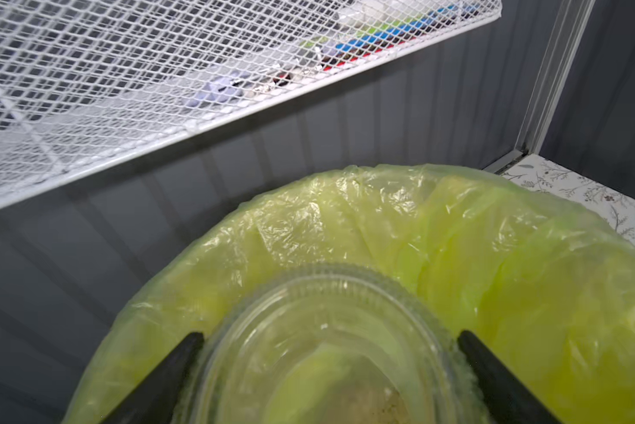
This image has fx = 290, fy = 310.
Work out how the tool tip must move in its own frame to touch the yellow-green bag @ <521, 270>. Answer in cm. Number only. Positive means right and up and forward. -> [10.7, -2.4, 6.0]
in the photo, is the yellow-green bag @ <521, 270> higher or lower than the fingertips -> Higher.
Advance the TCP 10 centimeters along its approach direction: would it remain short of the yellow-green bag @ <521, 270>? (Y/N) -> N.
